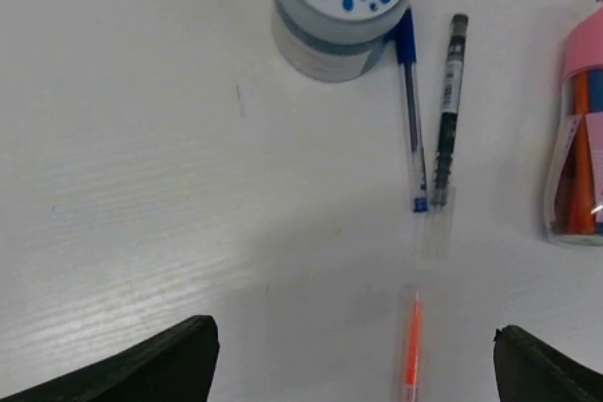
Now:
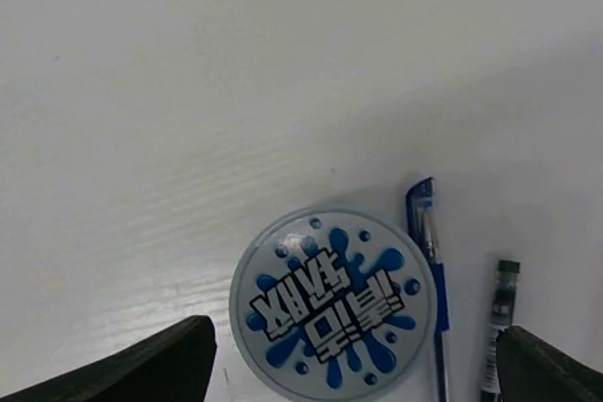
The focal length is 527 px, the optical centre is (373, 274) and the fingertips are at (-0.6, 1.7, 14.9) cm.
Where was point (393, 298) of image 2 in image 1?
out of view
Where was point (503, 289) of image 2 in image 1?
[456, 35]
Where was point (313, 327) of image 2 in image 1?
out of view
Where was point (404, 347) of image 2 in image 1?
out of view
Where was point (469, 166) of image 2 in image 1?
out of view
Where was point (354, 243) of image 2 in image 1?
out of view
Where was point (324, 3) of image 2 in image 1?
out of view
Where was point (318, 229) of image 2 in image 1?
out of view
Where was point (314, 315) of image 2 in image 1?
out of view
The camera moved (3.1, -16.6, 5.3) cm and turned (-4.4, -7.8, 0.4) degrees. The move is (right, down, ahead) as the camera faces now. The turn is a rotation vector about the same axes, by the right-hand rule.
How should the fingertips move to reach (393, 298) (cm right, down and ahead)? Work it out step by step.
Match in image 1: out of view, so can't triangulate
Depth by eye ~ 16.1 cm
Right of the camera = (x - centre x) * depth / focal length = (393 - 373) * 16.1 / 527 = 0.6 cm
Down from the camera = (y - centre y) * depth / focal length = (298 - 274) * 16.1 / 527 = 0.7 cm
Offset = (right, down, depth) - fingertips = (0.6, 0.7, 16.1) - (-0.6, 1.7, 14.9) = (1.2, -1.0, 1.2) cm
Is that point where the fingertips would close? maybe
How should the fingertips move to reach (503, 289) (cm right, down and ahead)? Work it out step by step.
Match in image 1: (456, 35)
Lens distortion: small
Corrected for the turn = (456, 35) rotated by (4.4, 7.8, -0.4) degrees = (535, -25)
Shift in y = -25 - 289 = -314 px
Pixels from centre = -25 - 274 = -299 px
Depth = (focal length * move down - pixels from centre * move ahead) / shift = (527 * (-16.6) - (-299) * 5.3) / (-314) = (-8748.2 - (-1584.7)) / (-314) = -7163.5 / (-314) = 22.8 cm
Right of the camera = (x - centre x) * depth / focal length = (503 - 373) * 22.8 / 527 = 5.6 cm
Down from the camera = (y - centre y) * depth / focal length = (289 - 274) * 22.8 / 527 = 0.6 cm
Offset = (right, down, depth) - fingertips = (5.6, 0.6, 22.8) - (-0.6, 1.7, 14.9) = (6.2, -1.1, 7.9) cm
Is that point where the fingertips would close? no
